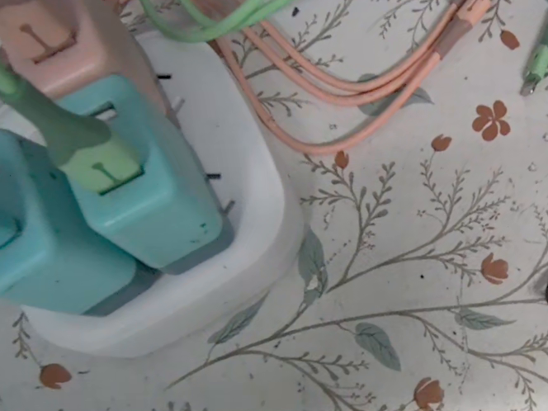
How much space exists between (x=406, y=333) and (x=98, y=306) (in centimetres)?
10.4

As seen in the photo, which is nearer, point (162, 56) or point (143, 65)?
point (143, 65)

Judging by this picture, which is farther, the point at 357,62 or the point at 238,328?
the point at 357,62

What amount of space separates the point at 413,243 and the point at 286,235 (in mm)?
50

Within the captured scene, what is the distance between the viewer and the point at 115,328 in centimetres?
21.2

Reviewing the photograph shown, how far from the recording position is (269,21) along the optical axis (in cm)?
26.9

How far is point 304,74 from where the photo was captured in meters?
0.258

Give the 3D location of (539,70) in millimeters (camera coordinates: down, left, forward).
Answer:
(-54, -109, 220)

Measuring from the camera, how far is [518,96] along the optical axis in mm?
227

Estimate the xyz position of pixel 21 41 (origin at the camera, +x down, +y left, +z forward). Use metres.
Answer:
(-0.039, 0.062, 0.186)

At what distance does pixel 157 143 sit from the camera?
0.175 metres

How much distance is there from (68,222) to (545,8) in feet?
0.657

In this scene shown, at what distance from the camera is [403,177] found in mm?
231

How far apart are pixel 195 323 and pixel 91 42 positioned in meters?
0.093

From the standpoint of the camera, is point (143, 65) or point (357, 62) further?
point (357, 62)

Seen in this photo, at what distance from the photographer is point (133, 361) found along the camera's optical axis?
23.9 cm

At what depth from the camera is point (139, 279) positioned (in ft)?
0.661

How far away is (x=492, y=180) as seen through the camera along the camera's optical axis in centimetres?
21.9

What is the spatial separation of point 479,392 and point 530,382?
0.065 ft

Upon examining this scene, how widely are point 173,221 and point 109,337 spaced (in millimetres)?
58

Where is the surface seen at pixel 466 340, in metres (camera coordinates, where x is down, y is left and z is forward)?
(0.048, -0.073, 0.202)
